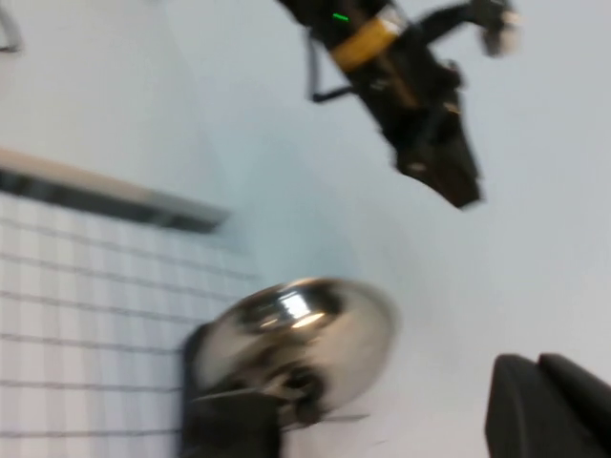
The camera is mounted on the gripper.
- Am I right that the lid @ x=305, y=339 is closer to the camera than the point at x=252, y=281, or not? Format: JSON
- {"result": true}
